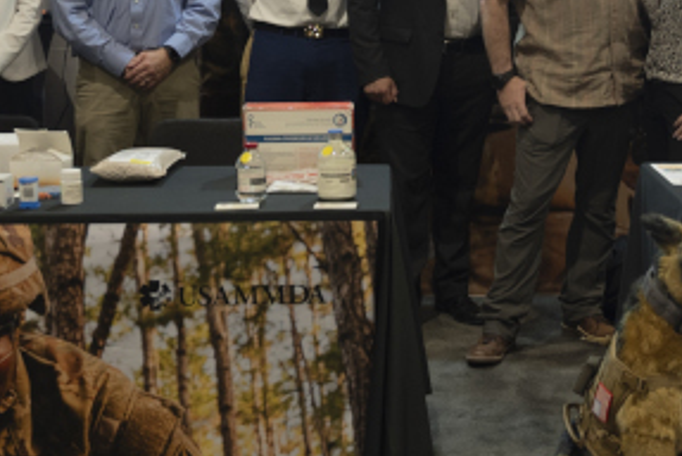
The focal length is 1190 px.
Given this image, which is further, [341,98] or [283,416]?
[341,98]

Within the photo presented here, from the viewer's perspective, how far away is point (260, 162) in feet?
8.69

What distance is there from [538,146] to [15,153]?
5.49 feet

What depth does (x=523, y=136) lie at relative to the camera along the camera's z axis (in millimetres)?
3694

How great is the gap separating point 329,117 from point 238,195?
32 centimetres

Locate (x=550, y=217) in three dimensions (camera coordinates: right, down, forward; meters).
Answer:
(0.78, -0.04, 4.43)

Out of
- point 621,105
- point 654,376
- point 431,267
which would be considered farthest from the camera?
point 431,267

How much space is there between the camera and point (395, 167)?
13.0 ft

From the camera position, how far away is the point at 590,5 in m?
3.57

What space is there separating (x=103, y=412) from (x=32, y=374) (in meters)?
0.16

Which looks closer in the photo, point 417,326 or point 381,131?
point 417,326

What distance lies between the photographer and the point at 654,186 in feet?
9.20

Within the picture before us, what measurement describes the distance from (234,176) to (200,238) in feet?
1.57

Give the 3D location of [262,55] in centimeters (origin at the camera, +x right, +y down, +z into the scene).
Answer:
(-27, -59, 410)

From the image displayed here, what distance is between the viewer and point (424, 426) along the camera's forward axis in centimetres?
253

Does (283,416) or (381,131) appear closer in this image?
(283,416)

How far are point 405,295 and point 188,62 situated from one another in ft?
6.32

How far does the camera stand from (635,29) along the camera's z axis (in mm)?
3617

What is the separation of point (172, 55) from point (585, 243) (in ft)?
4.94

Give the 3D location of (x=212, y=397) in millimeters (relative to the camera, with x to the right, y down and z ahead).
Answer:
(-263, 351, 2508)

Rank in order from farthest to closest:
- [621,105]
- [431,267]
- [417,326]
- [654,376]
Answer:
[431,267], [621,105], [417,326], [654,376]

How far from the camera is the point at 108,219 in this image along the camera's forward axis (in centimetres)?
246

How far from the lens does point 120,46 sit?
13.2ft
